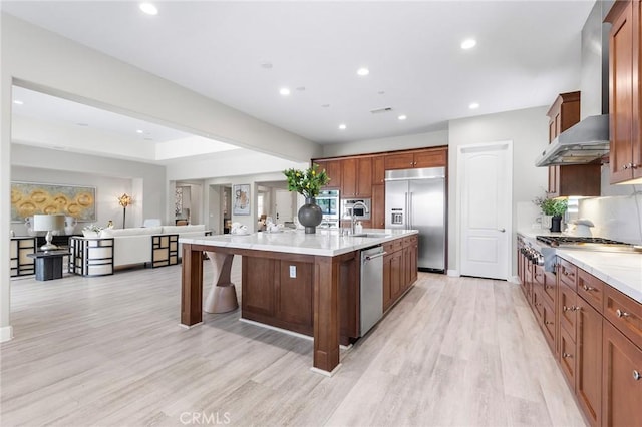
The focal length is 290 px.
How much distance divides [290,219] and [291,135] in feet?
22.4

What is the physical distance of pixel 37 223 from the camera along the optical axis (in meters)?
4.80

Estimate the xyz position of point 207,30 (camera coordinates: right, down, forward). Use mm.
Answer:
(-1094, -1759, 2807)

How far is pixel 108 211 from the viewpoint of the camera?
29.5 feet

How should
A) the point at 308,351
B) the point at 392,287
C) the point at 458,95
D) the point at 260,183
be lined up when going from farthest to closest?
the point at 260,183 > the point at 458,95 > the point at 392,287 > the point at 308,351

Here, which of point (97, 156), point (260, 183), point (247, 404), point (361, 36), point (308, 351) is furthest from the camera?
point (260, 183)

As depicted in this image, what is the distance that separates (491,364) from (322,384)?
1311mm

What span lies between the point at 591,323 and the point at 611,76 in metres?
1.71

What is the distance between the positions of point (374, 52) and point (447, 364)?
3.08m

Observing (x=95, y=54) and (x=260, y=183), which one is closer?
(x=95, y=54)

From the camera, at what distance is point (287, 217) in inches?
510

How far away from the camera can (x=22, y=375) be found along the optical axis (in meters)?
2.02

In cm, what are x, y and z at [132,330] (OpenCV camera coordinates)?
(-183, 114, 284)

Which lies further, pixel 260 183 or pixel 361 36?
pixel 260 183

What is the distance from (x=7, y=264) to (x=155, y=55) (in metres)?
2.49

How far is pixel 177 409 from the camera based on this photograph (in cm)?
169

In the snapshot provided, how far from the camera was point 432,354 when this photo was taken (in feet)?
7.84

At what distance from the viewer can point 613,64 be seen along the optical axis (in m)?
2.01

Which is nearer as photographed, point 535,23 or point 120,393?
point 120,393

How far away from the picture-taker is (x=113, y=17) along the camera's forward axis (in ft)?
8.63

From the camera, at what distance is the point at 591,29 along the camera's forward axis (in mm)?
2547

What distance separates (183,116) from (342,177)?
3.57 meters

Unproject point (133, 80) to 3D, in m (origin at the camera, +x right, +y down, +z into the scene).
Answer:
(-2.24, -1.59, 3.50)
